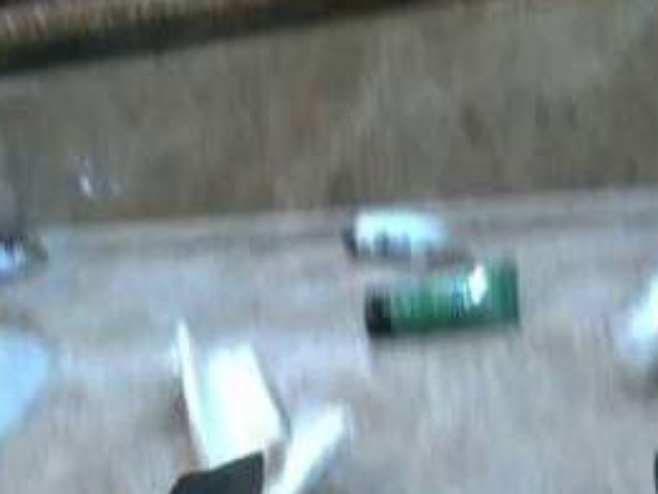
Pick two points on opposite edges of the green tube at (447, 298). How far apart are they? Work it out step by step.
True size ≈ 9.8 cm
Endpoints: (367, 306), (517, 292)
Apparent size = √((517 - 367)² + (306 - 292)²) = 151 px
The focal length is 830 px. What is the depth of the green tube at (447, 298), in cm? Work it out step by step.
Distance = focal length × true size / apparent size = 830 × 9.8 / 151 = 53.9 cm
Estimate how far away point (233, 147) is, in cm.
75.3
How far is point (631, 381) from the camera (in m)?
0.46
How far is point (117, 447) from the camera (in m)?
0.50
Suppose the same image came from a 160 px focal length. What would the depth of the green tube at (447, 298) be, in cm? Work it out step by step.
Distance = focal length × true size / apparent size = 160 × 9.8 / 151 = 10.4 cm
